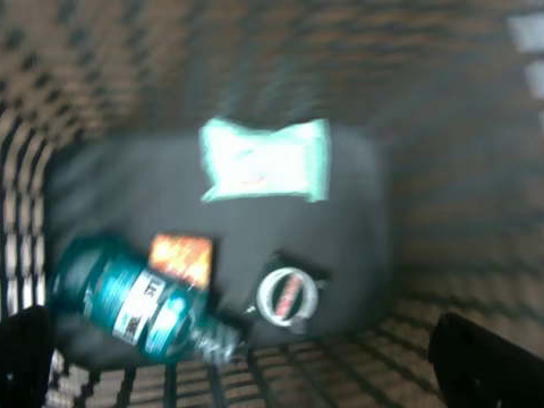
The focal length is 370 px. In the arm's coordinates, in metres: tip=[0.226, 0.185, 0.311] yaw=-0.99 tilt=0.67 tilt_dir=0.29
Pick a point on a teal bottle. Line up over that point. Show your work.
Teal bottle: pixel (129, 299)
Spot straight below the gripper: (188, 289)
Gap right in the image ~ -0.050 m
Gap up in the image ~ -0.009 m
Image right, in the arm's axes = (cos(yaw), sin(yaw)) = (cos(-0.99), sin(-0.99)) = (0.549, -0.836)
Image up, in the arm's axes = (-sin(yaw), cos(yaw)) = (0.836, 0.549)
Move = gap right * image right + gap up * image up = -0.050 * (0.549, -0.836) + (-0.009) * (0.836, 0.549) = (-0.035, 0.037) m
Goal = tip + move = (0.226, 0.185) + (-0.035, 0.037) = (0.191, 0.222) m
Length of the move = sqrt((-0.035)**2 + 0.037**2) = 0.051 m
Lined up already (within 0.02 m)? 0.051 >= 0.02, so no
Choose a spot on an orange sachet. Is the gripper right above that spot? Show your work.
Orange sachet: pixel (183, 260)
Spot straight below the gripper: (188, 289)
Gap right in the image ~ -0.005 m
Gap up in the image ~ 0.026 m
Image right, in the arm's axes = (cos(yaw), sin(yaw)) = (cos(-0.99), sin(-0.99)) = (0.549, -0.836)
Image up, in the arm's axes = (-sin(yaw), cos(yaw)) = (0.836, 0.549)
Move = gap right * image right + gap up * image up = -0.005 * (0.549, -0.836) + 0.026 * (0.836, 0.549) = (0.019, 0.018) m
Goal = tip + move = (0.226, 0.185) + (0.019, 0.018) = (0.245, 0.203) m
Length of the move = sqrt(0.019**2 + 0.018**2) = 0.026 m
Lined up (within 0.02 m)? 0.026 >= 0.02, so no
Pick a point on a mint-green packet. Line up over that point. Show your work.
Mint-green packet: pixel (265, 160)
Spot straight below the gripper: (188, 289)
Gap right in the image ~ 0.076 m
Gap up in the image ~ 0.131 m
Image right, in the arm's axes = (cos(yaw), sin(yaw)) = (cos(-0.99), sin(-0.99)) = (0.549, -0.836)
Image up, in the arm's axes = (-sin(yaw), cos(yaw)) = (0.836, 0.549)
Move = gap right * image right + gap up * image up = 0.076 * (0.549, -0.836) + 0.131 * (0.836, 0.549) = (0.151, 0.008) m
Goal = tip + move = (0.226, 0.185) + (0.151, 0.008) = (0.377, 0.193) m
Length of the move = sqrt(0.151**2 + 0.008**2) = 0.151 m
Lined up already (within 0.02 m)? 0.151 >= 0.02, so no
